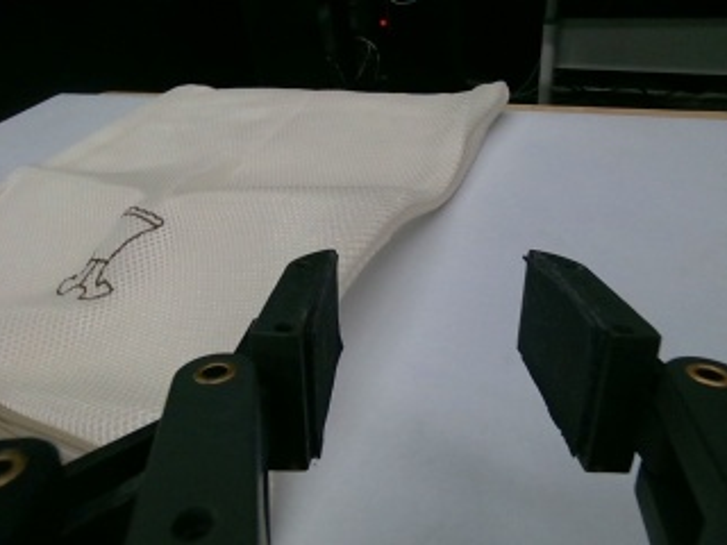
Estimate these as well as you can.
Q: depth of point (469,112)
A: Around 35.8 cm.
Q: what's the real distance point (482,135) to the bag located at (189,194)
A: Around 21.2 cm.
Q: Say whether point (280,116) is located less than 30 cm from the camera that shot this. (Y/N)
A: N.
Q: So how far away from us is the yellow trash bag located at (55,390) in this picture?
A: The camera can't see the yellow trash bag from here.
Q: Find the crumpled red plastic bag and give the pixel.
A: This image doesn't seem to have a crumpled red plastic bag in it.
